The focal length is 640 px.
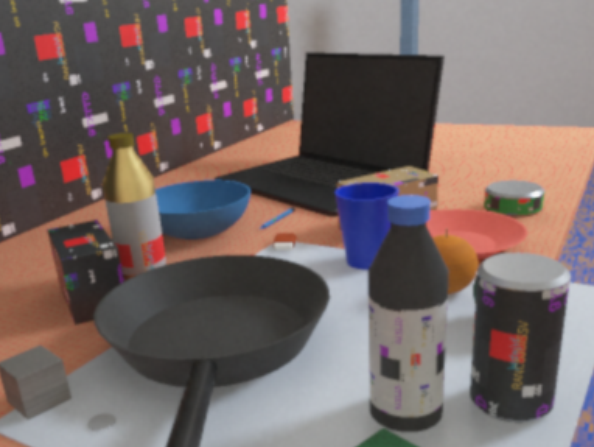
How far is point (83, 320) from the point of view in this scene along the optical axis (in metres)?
0.717

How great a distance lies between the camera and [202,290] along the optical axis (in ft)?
2.465

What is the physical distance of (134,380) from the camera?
59.3 centimetres

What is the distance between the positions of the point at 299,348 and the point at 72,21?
0.774 metres

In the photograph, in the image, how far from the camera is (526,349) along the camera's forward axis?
481 millimetres

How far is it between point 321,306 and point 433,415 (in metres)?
0.179

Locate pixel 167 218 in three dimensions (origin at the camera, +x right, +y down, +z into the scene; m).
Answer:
(-0.183, -0.006, 0.906)

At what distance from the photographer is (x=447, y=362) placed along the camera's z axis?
597mm

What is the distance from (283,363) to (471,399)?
0.568 feet

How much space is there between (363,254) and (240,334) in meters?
0.213

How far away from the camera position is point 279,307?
0.715m

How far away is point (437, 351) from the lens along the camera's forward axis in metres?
0.485

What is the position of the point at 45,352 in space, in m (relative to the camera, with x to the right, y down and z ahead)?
(-0.228, 0.117, 0.568)

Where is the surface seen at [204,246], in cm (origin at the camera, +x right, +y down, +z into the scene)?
(-13.4, 3.4, 93.1)

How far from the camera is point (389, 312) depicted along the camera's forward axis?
472mm

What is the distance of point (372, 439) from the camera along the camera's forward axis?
1.476ft
